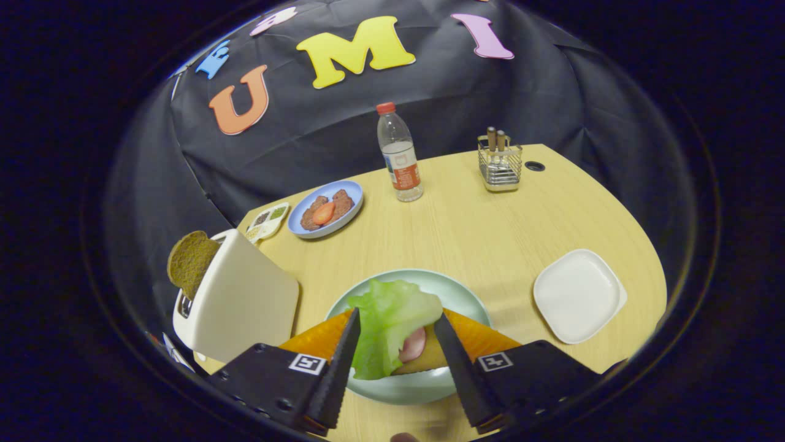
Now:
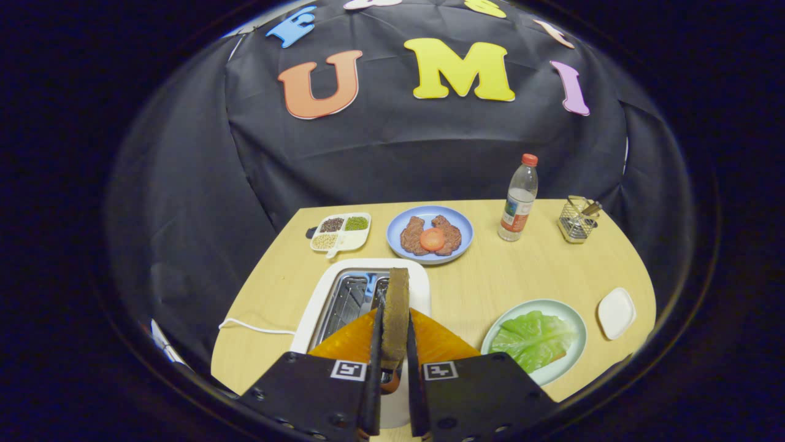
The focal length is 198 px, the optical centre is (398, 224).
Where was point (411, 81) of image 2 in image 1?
[309, 76]
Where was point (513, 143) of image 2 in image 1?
[424, 102]
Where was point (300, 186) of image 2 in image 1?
[247, 191]
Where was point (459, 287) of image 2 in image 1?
[337, 257]
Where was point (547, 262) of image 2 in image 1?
[455, 220]
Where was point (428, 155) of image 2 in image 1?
[339, 137]
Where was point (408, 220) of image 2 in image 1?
[313, 200]
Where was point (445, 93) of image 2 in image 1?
[342, 76]
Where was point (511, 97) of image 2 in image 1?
[411, 59]
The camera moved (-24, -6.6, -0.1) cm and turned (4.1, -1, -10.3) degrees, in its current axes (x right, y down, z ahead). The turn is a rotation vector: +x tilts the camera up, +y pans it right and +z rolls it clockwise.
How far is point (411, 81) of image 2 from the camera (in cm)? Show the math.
Match in image 1: (309, 76)
Lens distortion: too large to triangulate
Estimated depth ≈ 47.8 cm
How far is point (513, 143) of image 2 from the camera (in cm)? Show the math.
Match in image 1: (424, 102)
Lens distortion: too large to triangulate
Estimated depth ≈ 57.1 cm
